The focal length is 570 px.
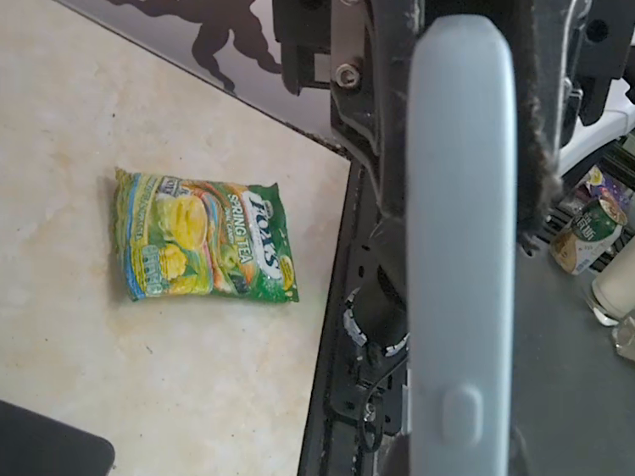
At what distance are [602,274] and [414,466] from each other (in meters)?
0.860

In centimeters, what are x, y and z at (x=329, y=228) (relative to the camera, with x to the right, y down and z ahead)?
(1.8, -1.3, 65.4)

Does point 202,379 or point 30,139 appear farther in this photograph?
point 30,139

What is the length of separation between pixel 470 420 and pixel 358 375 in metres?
0.477

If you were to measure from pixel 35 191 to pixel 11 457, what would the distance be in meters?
0.204

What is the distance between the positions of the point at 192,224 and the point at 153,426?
15.6 cm

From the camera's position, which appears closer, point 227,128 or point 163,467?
point 163,467

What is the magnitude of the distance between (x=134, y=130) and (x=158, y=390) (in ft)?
0.856

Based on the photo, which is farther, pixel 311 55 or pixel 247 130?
pixel 247 130

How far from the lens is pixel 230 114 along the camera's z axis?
0.699 meters

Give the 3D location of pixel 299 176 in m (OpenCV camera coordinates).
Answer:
(-0.016, -0.070, 0.685)

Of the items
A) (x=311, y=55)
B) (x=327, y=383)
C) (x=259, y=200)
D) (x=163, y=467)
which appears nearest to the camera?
(x=311, y=55)

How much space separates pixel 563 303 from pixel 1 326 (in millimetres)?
638

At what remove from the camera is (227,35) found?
29.51 inches

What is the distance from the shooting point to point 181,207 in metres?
0.534

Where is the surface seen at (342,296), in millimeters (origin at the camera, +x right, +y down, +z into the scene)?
(30, 52, 595)

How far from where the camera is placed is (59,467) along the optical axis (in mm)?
404

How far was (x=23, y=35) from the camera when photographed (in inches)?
24.59

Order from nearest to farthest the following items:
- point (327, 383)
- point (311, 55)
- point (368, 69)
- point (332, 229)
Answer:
point (368, 69)
point (311, 55)
point (327, 383)
point (332, 229)

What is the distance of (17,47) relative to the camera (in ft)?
2.006

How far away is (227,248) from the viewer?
1.753ft

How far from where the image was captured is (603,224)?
0.761 metres

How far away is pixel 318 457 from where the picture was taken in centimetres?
48.5
